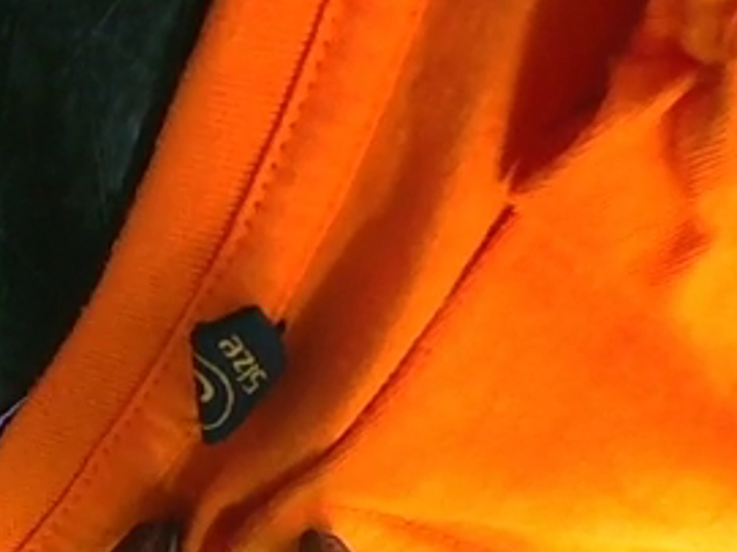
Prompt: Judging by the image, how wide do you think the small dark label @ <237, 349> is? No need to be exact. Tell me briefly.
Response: The small dark label @ <237, 349> is roughly 11 mm across.

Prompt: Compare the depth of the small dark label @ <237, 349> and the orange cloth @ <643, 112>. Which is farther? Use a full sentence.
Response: Of the small dark label @ <237, 349> and the orange cloth @ <643, 112>, the camera is farther from the small dark label.

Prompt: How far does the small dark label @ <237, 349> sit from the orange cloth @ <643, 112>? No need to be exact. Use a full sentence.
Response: Taking depth into account, the orange cloth @ <643, 112> and the small dark label @ <237, 349> are 52 mm apart.

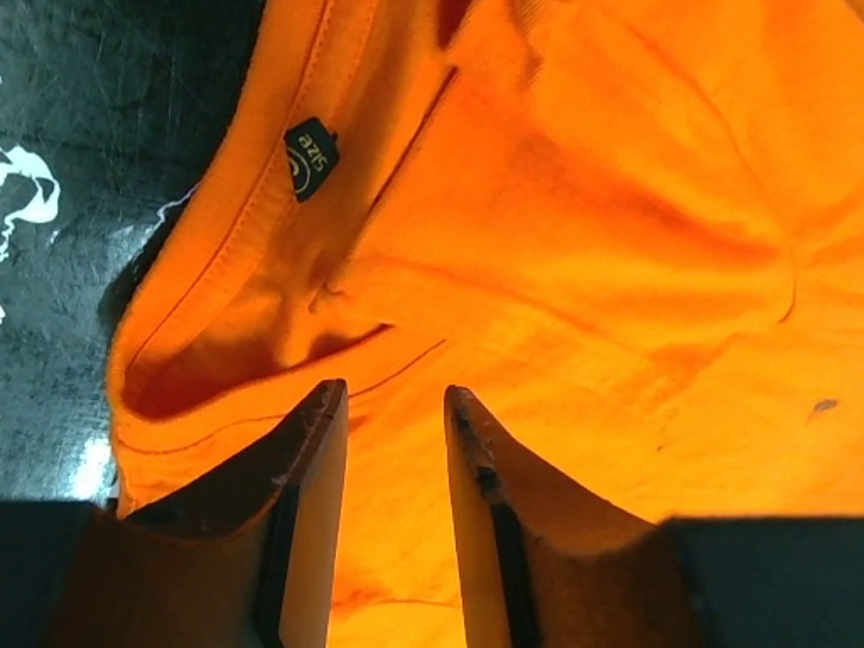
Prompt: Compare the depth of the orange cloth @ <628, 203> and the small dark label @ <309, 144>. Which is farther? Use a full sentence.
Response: Of the orange cloth @ <628, 203> and the small dark label @ <309, 144>, the camera is farther from the orange cloth.

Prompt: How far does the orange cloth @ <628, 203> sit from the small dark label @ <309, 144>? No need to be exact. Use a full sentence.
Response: Taking depth into account, the small dark label @ <309, 144> and the orange cloth @ <628, 203> are 96 mm apart.

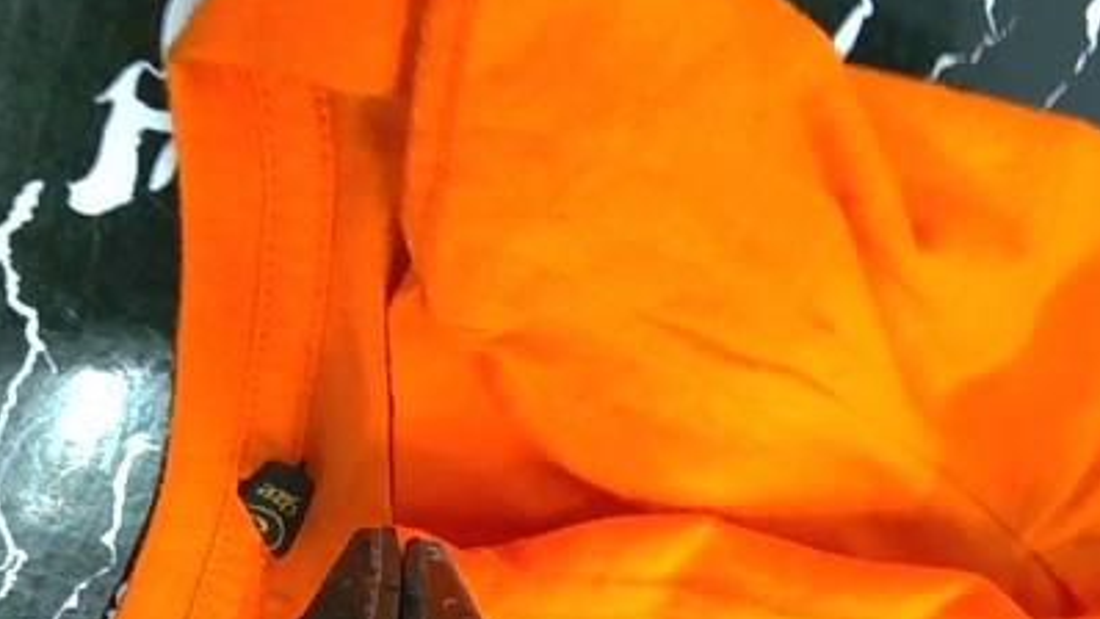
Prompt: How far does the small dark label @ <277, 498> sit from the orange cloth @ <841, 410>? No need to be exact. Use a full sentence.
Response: Taking depth into account, the orange cloth @ <841, 410> and the small dark label @ <277, 498> are 107 mm apart.

